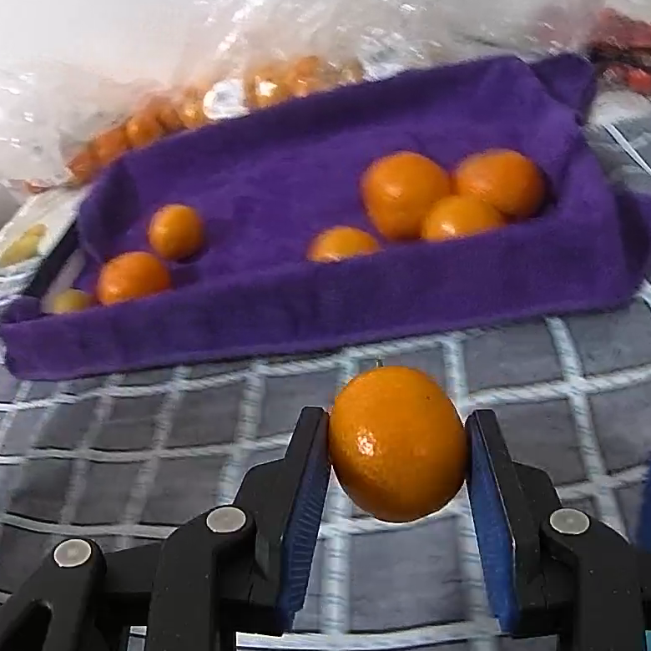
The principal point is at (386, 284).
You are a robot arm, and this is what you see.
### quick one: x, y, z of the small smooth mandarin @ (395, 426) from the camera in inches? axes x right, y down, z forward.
0.0, 1.1, 4.2

